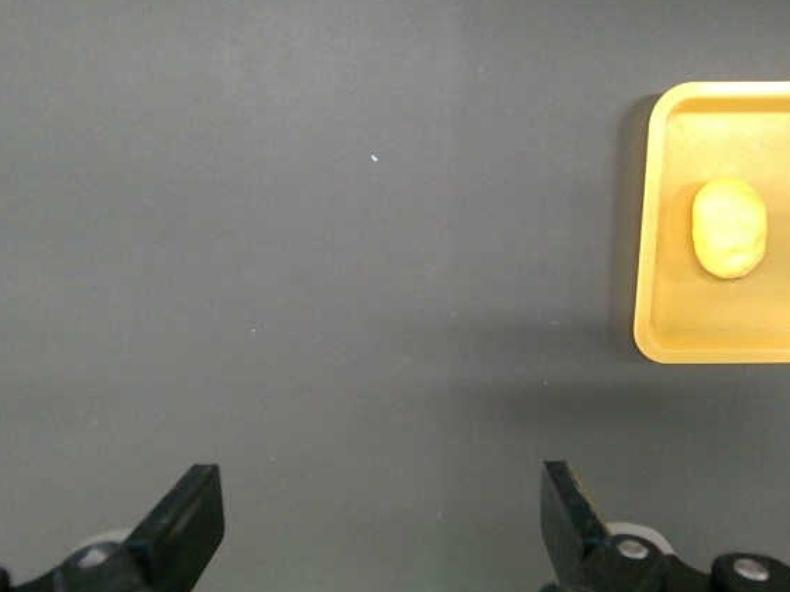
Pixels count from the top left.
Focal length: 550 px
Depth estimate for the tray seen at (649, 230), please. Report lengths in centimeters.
about 51.4 cm
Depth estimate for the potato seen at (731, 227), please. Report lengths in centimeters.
about 48.2 cm
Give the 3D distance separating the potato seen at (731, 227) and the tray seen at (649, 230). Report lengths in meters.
about 0.068 m
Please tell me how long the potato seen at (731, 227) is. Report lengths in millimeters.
about 92 mm
